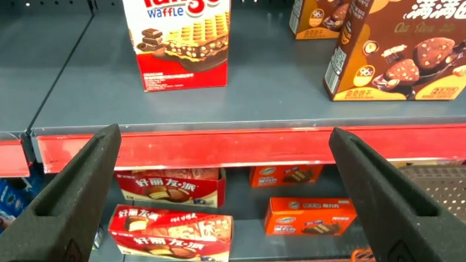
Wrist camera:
> Estimate the actual length of the waffle box seen at (182,235). Measure in cm.
Maybe 23.0 centimeters.
> For this image, determine the depth of the waffle box seen at (182,235). Measure in cm.
Maybe 50.0 centimeters.
